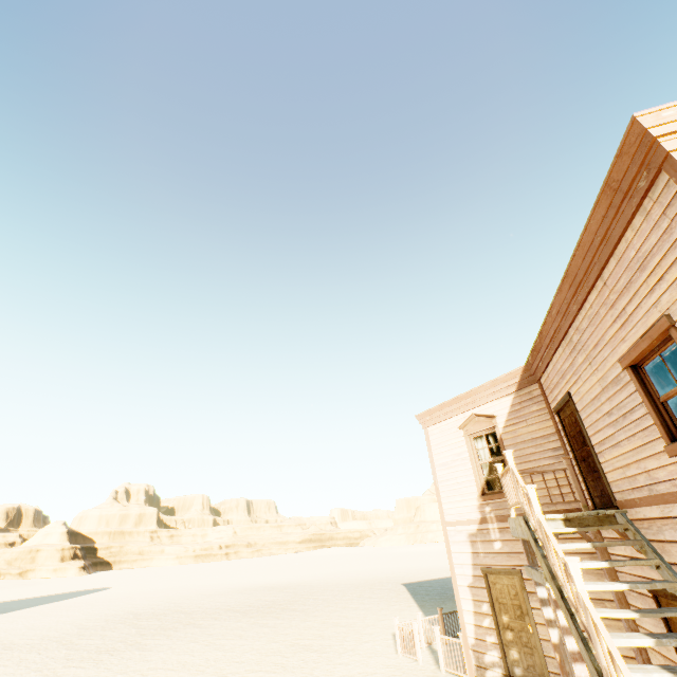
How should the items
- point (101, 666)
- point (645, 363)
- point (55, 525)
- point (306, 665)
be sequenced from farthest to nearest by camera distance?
point (55, 525) > point (101, 666) > point (306, 665) > point (645, 363)

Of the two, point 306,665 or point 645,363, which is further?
point 306,665

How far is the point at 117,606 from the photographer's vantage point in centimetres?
2508

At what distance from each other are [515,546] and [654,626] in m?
3.01

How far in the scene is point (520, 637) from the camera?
7.89 metres

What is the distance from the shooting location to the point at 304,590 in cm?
2662

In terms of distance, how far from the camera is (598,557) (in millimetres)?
6754

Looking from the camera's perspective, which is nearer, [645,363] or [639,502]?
[645,363]

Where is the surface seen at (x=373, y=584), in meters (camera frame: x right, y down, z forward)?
(2.88, 19.97, 27.48)

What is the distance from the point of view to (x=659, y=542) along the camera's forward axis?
4.91 metres

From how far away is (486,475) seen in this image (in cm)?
977

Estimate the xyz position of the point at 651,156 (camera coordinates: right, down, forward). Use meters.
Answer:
(3.30, -1.92, 3.57)

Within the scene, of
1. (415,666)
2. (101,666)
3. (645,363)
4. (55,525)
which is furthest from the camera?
(55,525)

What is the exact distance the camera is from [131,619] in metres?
20.1

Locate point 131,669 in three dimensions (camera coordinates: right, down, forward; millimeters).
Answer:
(-7088, 11330, 11602)

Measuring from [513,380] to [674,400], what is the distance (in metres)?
6.13

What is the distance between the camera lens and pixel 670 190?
11.5ft

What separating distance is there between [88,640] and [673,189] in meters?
25.0

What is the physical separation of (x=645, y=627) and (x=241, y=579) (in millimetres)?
42906

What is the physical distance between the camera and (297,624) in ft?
52.9

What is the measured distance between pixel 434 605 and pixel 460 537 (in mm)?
12150

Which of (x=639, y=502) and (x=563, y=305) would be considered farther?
(x=563, y=305)

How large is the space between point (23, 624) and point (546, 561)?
30.7 meters
